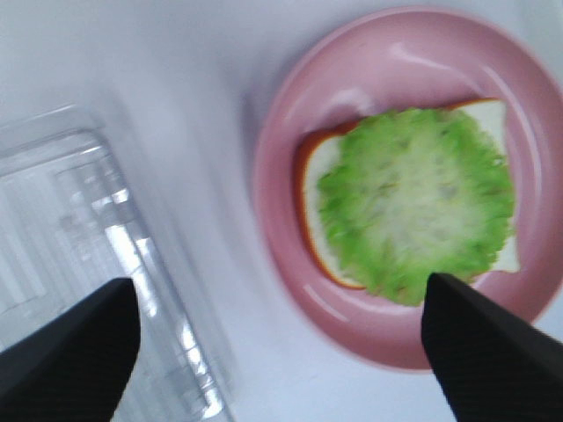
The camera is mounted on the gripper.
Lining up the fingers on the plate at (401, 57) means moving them 0.07 meters to the right and 0.06 meters up.
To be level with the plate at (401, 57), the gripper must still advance 0.17 meters.
